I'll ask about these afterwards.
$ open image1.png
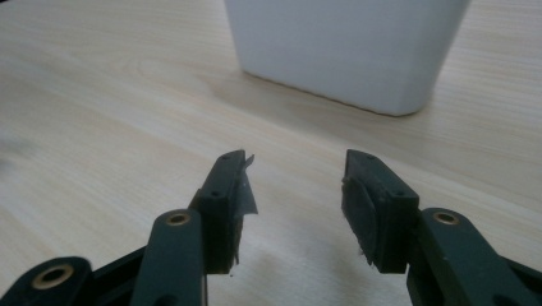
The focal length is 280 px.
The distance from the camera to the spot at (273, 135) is 17 centimeters.
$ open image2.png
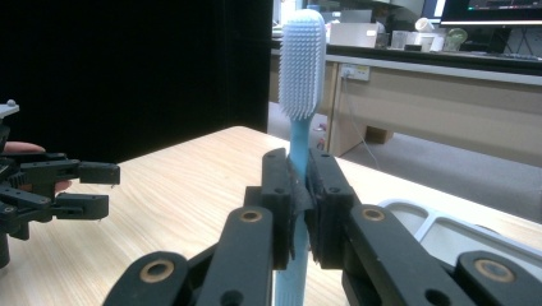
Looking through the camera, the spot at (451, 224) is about 21 centimeters away.
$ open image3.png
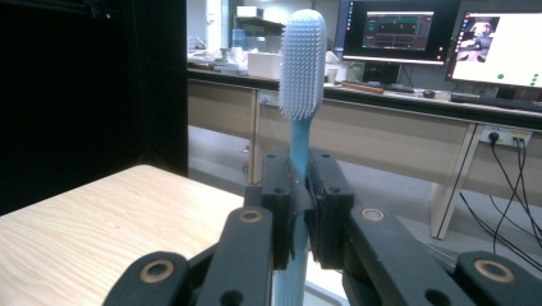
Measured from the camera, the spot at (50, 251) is 40 centimeters away.
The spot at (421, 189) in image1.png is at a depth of 14 centimeters.
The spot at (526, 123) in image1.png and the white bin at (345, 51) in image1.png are 11 centimeters apart.
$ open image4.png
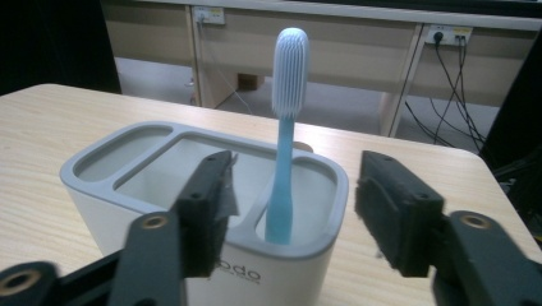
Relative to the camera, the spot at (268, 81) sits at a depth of 239 centimeters.
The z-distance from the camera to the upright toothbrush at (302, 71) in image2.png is 9 centimeters.
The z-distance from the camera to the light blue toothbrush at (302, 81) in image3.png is 9 centimeters.
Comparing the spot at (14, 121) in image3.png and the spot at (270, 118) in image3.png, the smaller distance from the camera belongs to the spot at (14, 121) in image3.png.
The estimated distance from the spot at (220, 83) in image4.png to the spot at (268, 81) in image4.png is 63 centimeters.
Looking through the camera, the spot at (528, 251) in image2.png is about 18 centimeters away.
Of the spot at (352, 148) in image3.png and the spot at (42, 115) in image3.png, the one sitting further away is the spot at (352, 148) in image3.png.
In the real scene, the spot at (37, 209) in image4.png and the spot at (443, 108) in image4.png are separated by 231 centimeters, point to point.
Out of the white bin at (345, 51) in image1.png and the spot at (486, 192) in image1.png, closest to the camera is the spot at (486, 192) in image1.png.
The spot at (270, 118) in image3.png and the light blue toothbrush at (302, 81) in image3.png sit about 167 centimeters from each other.
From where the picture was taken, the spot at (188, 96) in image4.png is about 213 centimeters away.
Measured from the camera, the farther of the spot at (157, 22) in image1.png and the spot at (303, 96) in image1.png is the spot at (157, 22) in image1.png.
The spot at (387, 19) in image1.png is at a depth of 14 centimeters.
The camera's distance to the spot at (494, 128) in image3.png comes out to 126 centimeters.
